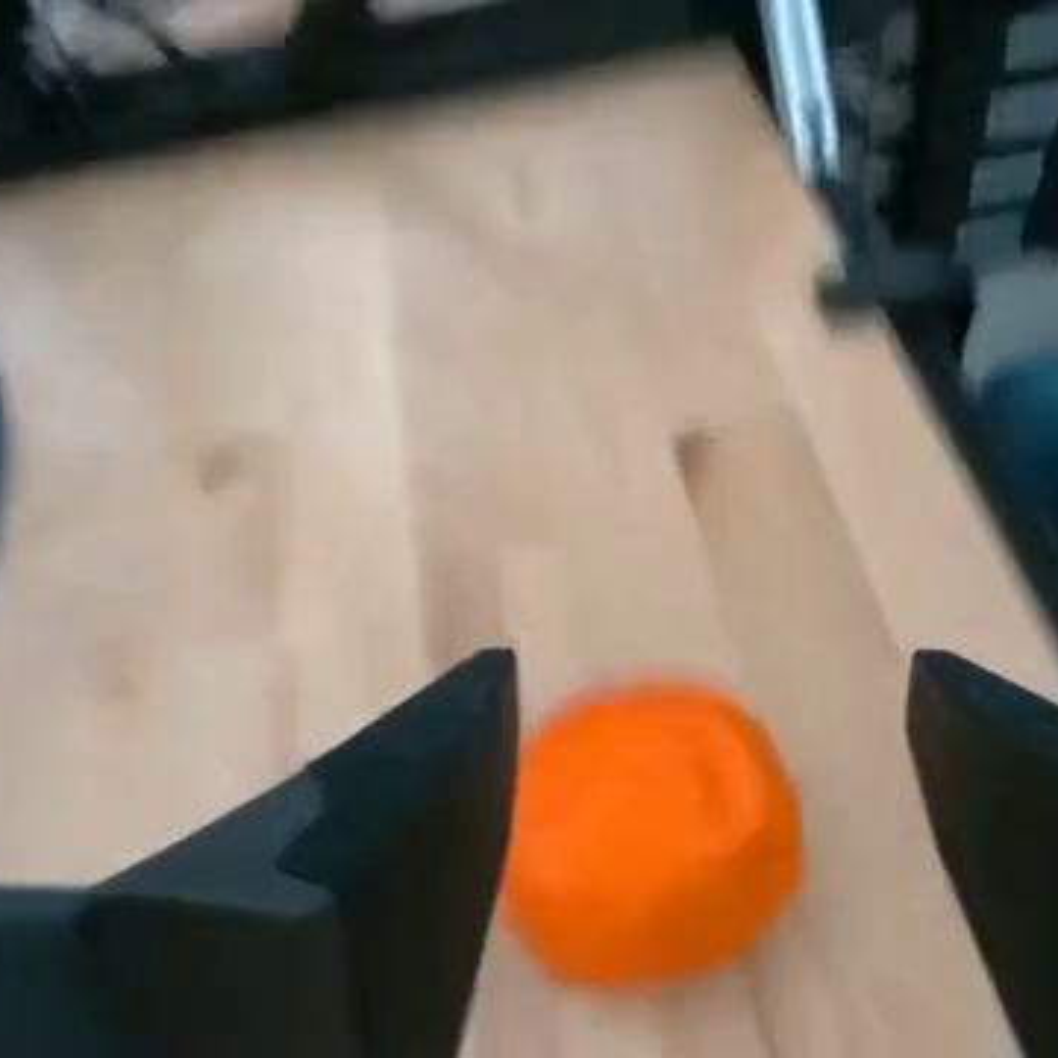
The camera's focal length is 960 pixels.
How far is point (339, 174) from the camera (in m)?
0.450
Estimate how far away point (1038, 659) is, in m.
0.279
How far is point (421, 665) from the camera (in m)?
0.295
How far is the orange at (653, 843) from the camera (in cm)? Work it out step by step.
Real size ~ 6.4 cm
Edges: (653, 683), (653, 985)
Apparent size = 985 - 683 = 302 px
Distance = focal length * real size / apparent size = 960 * 6.4 / 302 = 20.3 cm
